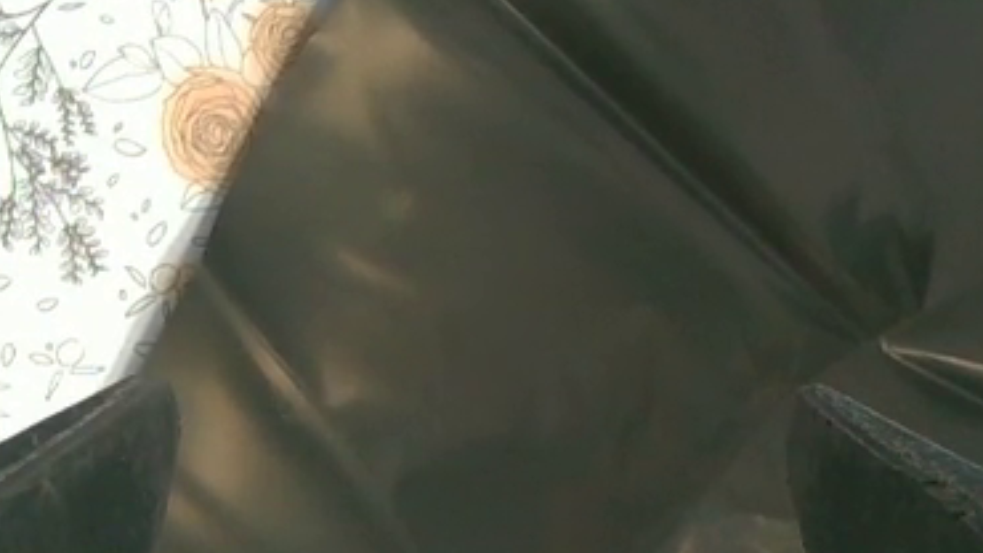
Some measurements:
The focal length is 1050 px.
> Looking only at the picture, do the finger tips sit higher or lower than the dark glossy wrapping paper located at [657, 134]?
Lower.
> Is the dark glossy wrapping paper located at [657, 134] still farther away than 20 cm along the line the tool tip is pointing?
Yes.
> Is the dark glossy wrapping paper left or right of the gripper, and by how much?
Right 7.8 cm.
